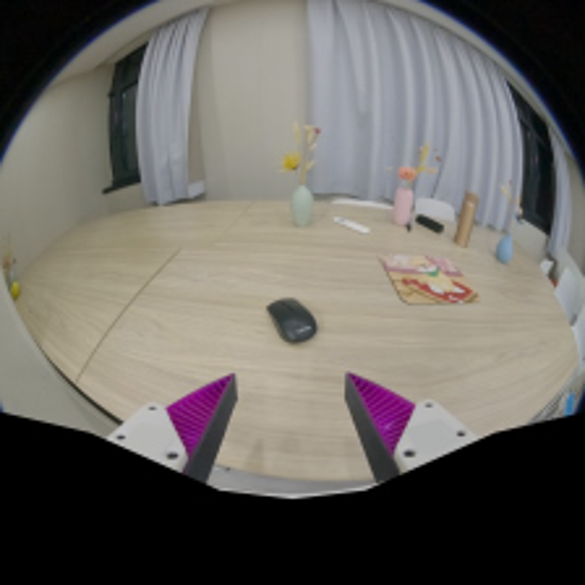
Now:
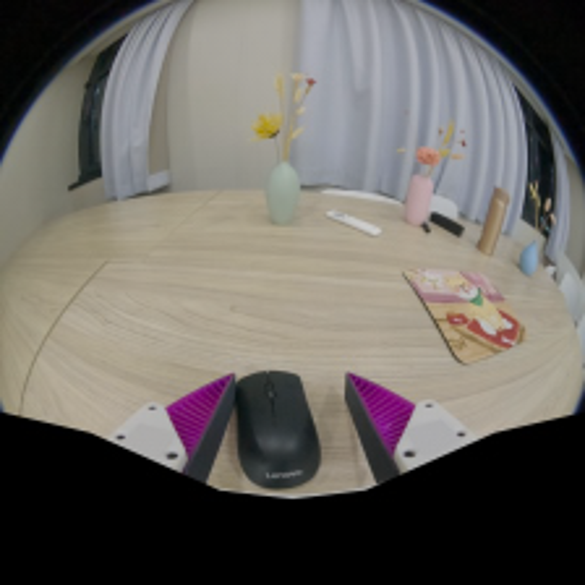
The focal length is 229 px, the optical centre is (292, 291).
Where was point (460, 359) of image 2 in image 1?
[406, 301]
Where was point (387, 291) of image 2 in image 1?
[364, 265]
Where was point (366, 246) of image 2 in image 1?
[357, 240]
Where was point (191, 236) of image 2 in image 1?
[241, 234]
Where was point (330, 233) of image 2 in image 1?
[334, 232]
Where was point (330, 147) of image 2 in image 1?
[340, 162]
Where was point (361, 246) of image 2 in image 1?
[353, 240]
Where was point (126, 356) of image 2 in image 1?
[214, 294]
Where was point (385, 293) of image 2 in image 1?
[362, 266]
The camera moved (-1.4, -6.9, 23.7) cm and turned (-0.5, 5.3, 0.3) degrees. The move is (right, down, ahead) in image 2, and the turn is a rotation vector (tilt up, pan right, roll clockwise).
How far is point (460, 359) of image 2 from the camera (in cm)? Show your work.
Match in image 1: (406, 301)
Lens distortion: too large to triangulate
Estimated depth ≈ 21.5 cm
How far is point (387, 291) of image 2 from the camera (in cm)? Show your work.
Match in image 1: (364, 265)
Lens distortion: too large to triangulate
Estimated depth ≈ 31.9 cm
